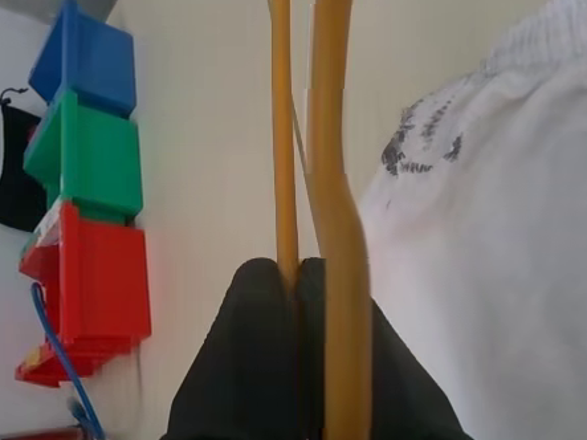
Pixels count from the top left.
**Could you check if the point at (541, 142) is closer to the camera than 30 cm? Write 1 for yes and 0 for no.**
1

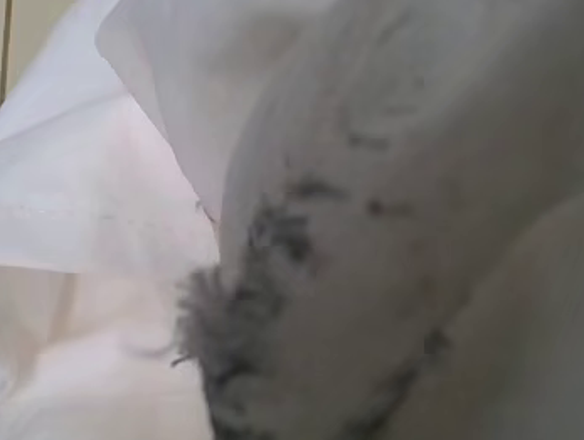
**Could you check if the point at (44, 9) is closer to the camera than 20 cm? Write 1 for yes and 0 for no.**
0

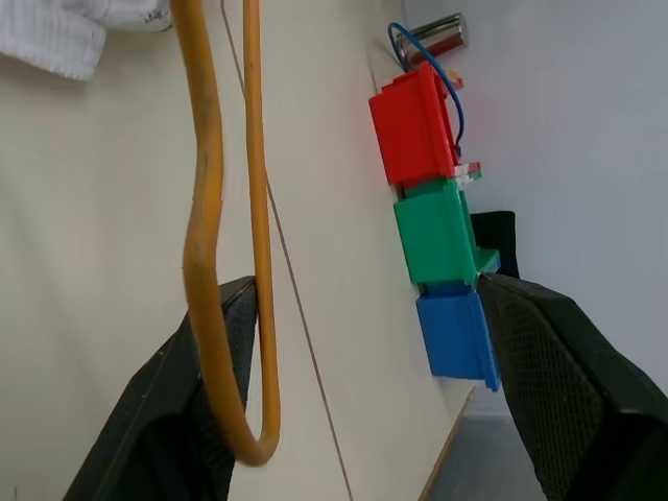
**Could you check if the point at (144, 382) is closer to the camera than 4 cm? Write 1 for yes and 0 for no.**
0

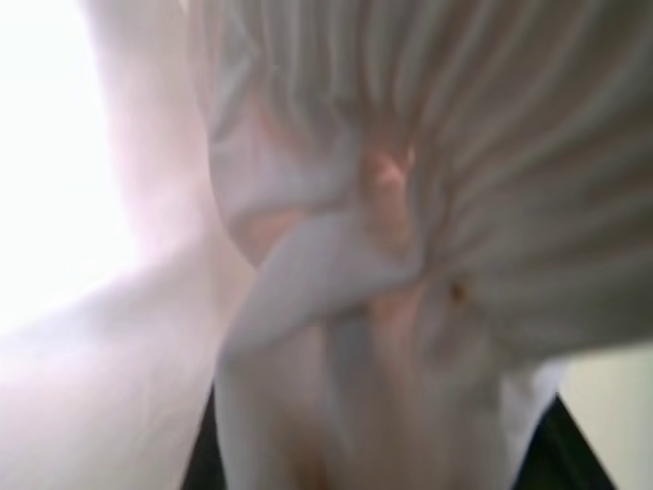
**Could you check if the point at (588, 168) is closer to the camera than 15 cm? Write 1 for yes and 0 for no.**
1

